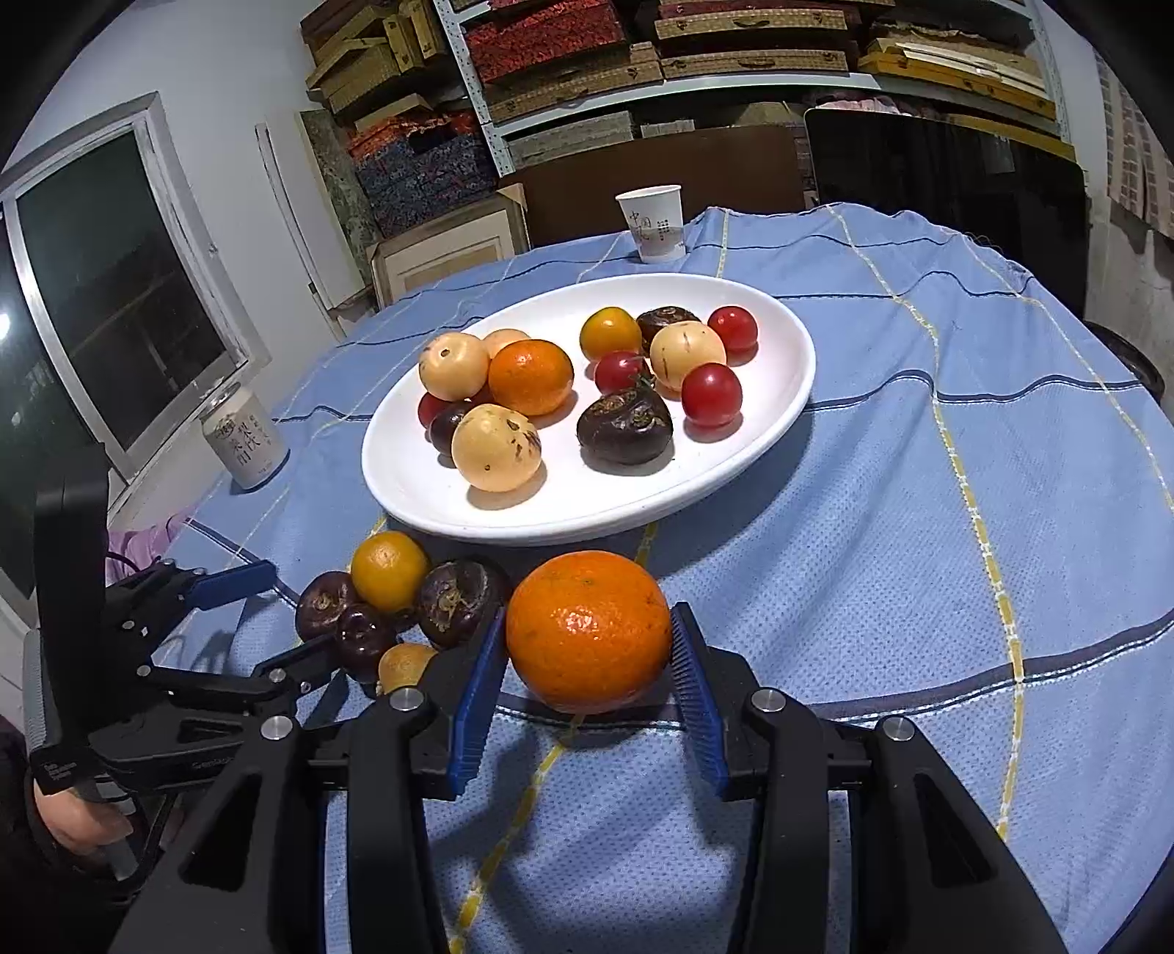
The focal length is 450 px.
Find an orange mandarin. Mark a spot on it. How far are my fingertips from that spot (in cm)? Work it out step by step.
Where the fingertips would meet: at (593, 625), depth ≈ 12.9 cm
Orange mandarin: at (587, 630), depth ≈ 10.4 cm
Ahead = object depth - fingertip depth = 10.4 - 12.9 = -2.5 cm
Right of the fingertips ≈ -0.2 cm
Down from the fingertips ≈ -0.6 cm
Distance = √(ahead² + right² + down²) = √((-2.5)² + (-0.2)² + (-0.6)²) = 2.6 cm
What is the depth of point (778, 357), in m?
0.22
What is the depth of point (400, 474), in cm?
22.8
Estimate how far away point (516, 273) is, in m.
0.56
